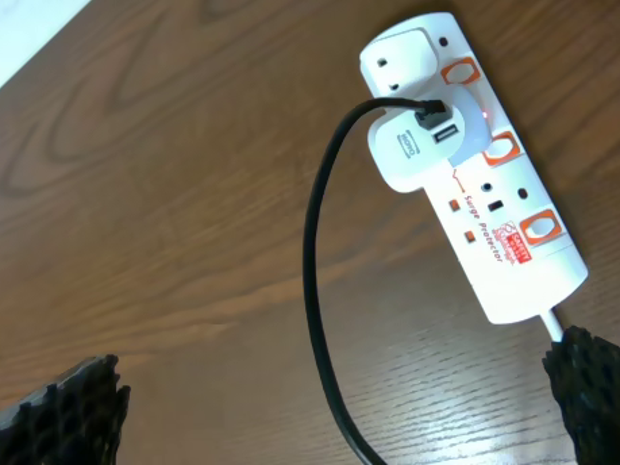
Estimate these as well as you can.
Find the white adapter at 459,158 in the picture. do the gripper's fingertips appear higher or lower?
The gripper's fingertips are lower in the picture.
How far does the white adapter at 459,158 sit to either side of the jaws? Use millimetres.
Lining my fingers up with the white adapter at 459,158 takes a sideways move of 80 mm right.
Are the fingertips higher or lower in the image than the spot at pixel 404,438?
In the image, the fingertips appear higher than the spot at pixel 404,438.
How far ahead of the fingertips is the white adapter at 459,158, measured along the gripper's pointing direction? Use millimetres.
The white adapter at 459,158 lies ahead of the gripper tips, along the gripper axis, by 173 mm.
